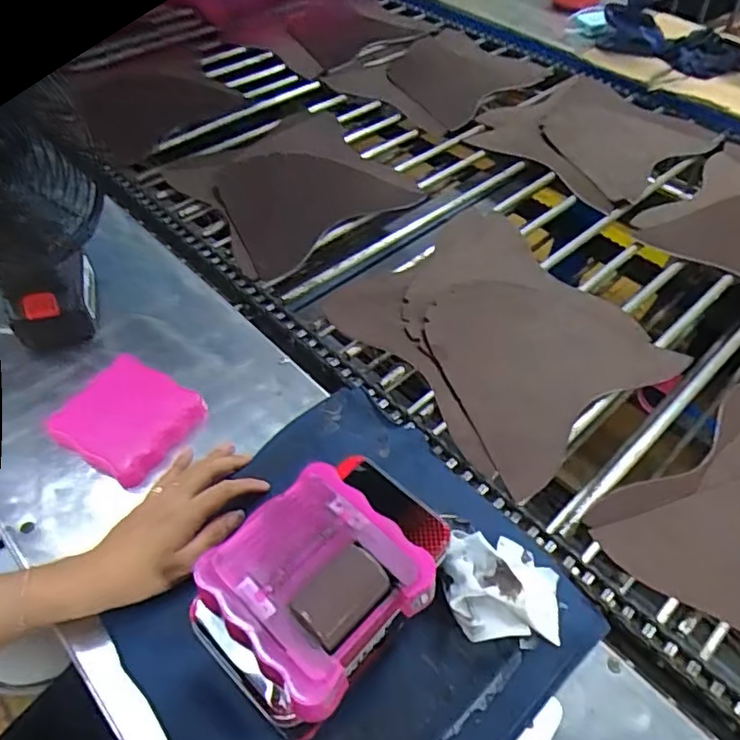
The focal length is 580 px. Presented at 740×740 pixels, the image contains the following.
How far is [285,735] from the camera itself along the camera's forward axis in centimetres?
38.8

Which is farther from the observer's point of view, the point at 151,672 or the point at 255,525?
the point at 151,672

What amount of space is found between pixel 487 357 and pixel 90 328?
42.6 centimetres

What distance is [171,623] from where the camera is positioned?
16.47 inches

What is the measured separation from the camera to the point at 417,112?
3.308ft

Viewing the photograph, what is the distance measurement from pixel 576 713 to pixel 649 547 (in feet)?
0.523

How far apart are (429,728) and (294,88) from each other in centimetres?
98.3

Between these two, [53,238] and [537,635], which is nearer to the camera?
[537,635]

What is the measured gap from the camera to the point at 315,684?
307 mm

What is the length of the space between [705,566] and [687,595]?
3.2 cm

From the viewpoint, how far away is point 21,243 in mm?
546

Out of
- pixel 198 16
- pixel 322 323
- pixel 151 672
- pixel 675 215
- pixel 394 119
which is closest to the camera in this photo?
pixel 151 672

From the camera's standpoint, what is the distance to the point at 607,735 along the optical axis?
1.332ft

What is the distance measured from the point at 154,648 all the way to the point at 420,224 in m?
0.599

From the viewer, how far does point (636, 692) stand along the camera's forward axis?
0.425 m

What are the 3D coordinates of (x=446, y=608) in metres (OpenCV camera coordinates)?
(0.057, 0.180, 0.439)

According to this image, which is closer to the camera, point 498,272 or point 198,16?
point 498,272

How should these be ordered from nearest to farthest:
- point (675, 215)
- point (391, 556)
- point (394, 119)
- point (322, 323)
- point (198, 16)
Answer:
point (391, 556), point (322, 323), point (675, 215), point (394, 119), point (198, 16)

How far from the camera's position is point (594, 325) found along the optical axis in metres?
0.636

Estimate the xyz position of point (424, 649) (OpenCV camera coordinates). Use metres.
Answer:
(0.040, 0.204, 0.425)

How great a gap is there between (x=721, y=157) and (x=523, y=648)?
0.834 meters

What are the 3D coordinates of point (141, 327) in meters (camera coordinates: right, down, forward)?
(-0.248, -0.046, 0.632)

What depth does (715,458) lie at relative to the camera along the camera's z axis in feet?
1.823
